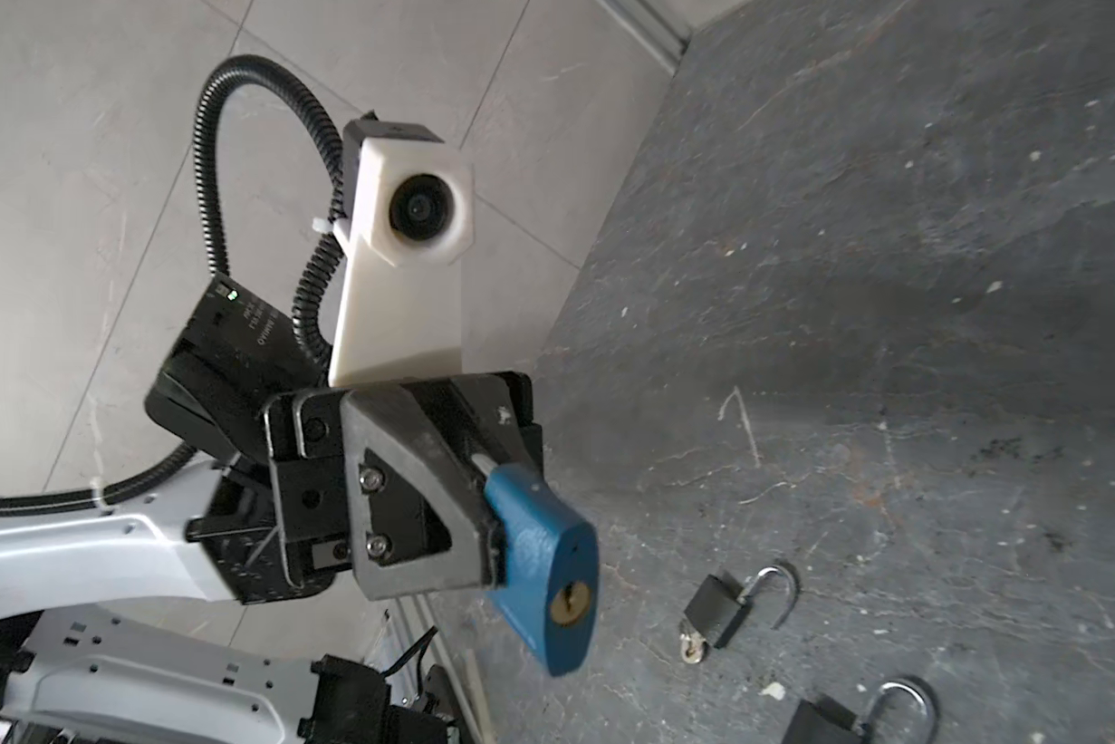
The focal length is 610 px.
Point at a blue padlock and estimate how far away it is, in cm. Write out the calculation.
Position in the image: (544, 598)
Opposite edges: (503, 571), (599, 566)
Apparent size = sqrt((599 - 503)**2 + (571 - 566)**2) = 96 px
Physical size ~ 2.3 cm
Depth = focal length * physical size / apparent size = 610 * 2.3 / 96 = 14.6 cm
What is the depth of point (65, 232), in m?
0.63
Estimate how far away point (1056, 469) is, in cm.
24.8
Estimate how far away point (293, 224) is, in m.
0.70
